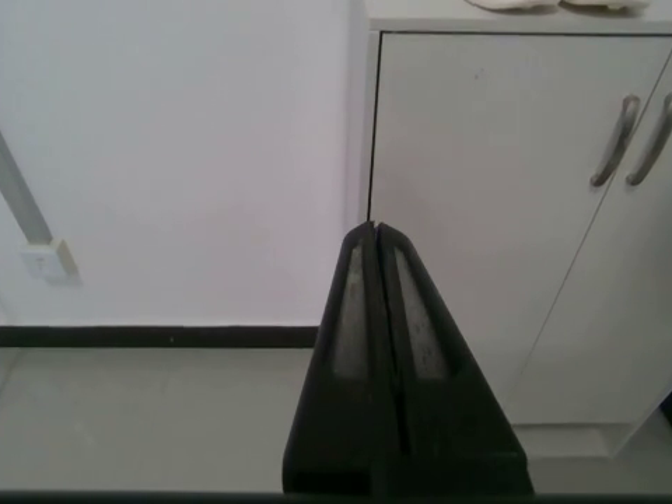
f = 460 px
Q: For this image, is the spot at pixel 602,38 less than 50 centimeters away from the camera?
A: yes
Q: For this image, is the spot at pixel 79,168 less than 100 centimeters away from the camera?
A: yes
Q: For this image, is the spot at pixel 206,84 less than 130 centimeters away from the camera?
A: yes
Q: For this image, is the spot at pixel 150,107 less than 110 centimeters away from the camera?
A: yes
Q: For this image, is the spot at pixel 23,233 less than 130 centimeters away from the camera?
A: yes
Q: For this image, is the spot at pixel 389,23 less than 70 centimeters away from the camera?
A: yes
